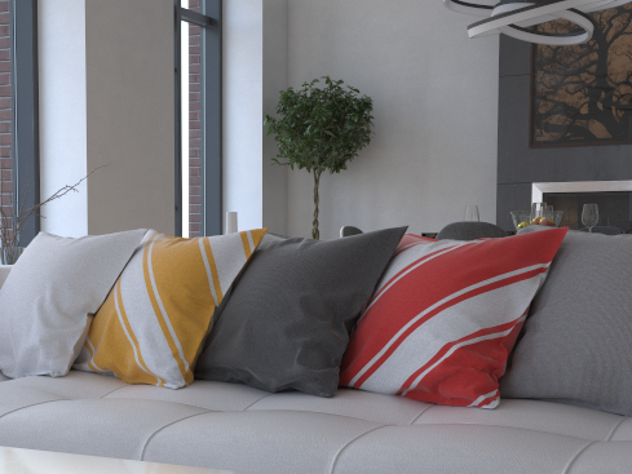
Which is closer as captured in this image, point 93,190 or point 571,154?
point 93,190

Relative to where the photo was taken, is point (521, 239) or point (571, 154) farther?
point (571, 154)

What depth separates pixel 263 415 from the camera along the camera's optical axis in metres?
2.39

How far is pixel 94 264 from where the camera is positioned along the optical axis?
125 inches

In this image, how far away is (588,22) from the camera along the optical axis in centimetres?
601

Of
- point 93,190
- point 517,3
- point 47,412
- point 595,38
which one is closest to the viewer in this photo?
point 47,412

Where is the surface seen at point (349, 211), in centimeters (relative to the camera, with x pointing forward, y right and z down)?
(895, 25, -19)

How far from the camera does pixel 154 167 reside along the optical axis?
7.33m

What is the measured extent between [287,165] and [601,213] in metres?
2.51

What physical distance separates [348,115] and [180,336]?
5.65 meters

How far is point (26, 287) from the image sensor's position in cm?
317

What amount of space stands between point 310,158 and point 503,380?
585cm

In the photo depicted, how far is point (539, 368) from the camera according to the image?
2610mm

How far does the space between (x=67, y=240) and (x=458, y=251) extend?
1.16 m

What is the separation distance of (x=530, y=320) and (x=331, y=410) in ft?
1.66

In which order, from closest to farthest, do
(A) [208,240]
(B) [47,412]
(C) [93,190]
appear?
(B) [47,412] → (A) [208,240] → (C) [93,190]

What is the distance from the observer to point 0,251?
407 centimetres

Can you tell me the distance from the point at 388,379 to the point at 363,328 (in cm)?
16

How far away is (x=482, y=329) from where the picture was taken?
2.62 metres

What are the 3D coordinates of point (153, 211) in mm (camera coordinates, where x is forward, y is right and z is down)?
(7311, -1041, -166)

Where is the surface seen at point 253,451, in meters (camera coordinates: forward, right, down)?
(2.17, -0.12, 0.41)

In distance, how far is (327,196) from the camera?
9025 millimetres

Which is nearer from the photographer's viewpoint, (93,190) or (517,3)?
(517,3)
